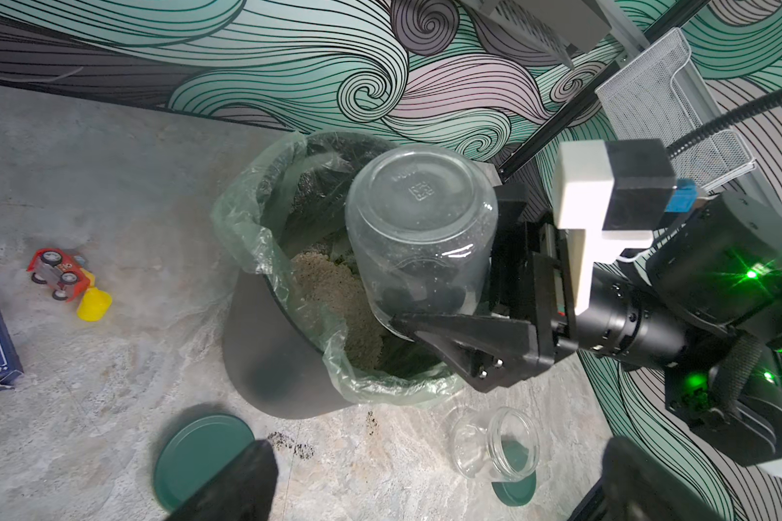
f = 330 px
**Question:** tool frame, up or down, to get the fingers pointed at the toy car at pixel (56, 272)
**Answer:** Down

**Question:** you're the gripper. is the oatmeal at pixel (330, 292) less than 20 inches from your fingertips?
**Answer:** Yes

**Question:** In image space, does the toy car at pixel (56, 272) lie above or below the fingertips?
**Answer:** Above

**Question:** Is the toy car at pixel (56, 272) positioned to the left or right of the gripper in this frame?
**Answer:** Left

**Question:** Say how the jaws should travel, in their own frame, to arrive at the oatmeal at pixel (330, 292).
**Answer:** Left by 5.1 inches; down by 4.8 inches; forward by 10.8 inches

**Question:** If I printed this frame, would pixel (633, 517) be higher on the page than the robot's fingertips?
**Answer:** No

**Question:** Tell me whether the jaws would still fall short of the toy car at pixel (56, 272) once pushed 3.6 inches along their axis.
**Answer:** Yes

